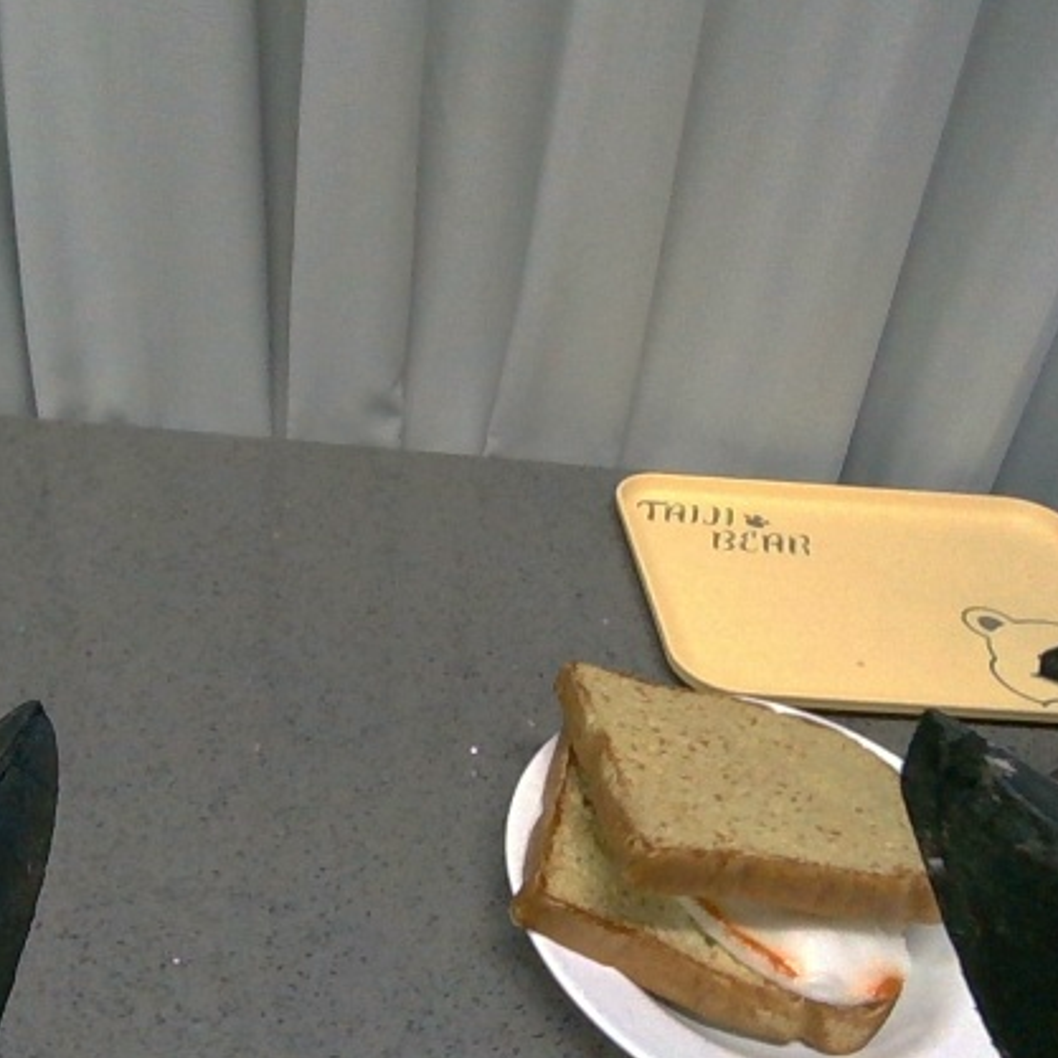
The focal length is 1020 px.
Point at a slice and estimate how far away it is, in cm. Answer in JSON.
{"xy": [574, 896], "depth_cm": 35.5}
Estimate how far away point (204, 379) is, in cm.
71.8
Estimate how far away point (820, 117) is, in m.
0.593
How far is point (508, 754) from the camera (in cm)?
47.8
